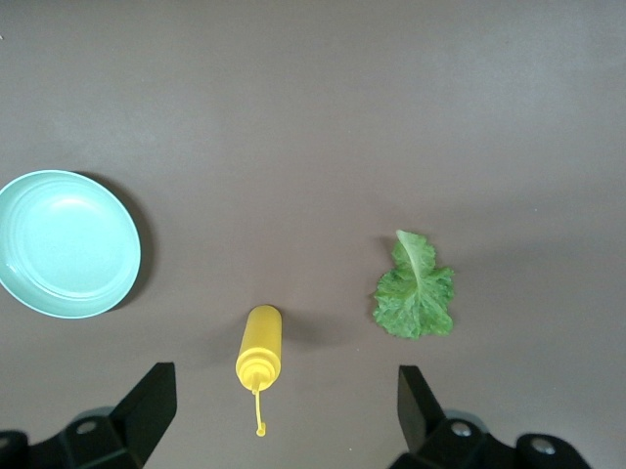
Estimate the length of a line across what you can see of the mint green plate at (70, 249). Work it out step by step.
True size ≈ 19.6 cm
Edge pixels: (70, 172), (70, 318)
Size in the image = 318 - 172 = 146 px
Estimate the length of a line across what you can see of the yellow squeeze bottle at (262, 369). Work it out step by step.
True size ≈ 4.7 cm
Edge pixels: (236, 363), (278, 374)
Size in the image = √((278 - 236)² + (374 - 363)²) = 43 px
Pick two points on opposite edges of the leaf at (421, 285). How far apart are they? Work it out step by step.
True size ≈ 10.5 cm
Edge pixels: (378, 284), (452, 286)
Size in the image = √((452 - 378)² + (286 - 284)²) = 74 px
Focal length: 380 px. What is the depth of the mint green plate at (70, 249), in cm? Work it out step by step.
Depth = focal length × true size / size in the image = 380 × 19.6 / 146 = 51.0 cm
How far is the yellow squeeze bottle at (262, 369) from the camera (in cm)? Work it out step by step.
Depth = focal length × true size / size in the image = 380 × 4.7 / 43 = 41.5 cm
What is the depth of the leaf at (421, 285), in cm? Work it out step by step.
Depth = focal length × true size / size in the image = 380 × 10.5 / 74 = 53.9 cm
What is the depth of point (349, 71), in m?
0.471
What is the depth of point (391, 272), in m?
0.525
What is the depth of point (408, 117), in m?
0.483
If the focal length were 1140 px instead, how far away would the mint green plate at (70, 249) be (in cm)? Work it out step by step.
Depth = focal length × true size / size in the image = 1140 × 19.6 / 146 = 153.0 cm
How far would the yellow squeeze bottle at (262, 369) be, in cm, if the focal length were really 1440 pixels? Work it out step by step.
Depth = focal length × true size / size in the image = 1440 × 4.7 / 43 = 157.4 cm
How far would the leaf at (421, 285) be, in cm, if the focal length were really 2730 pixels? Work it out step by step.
Depth = focal length × true size / size in the image = 2730 × 10.5 / 74 = 387.4 cm
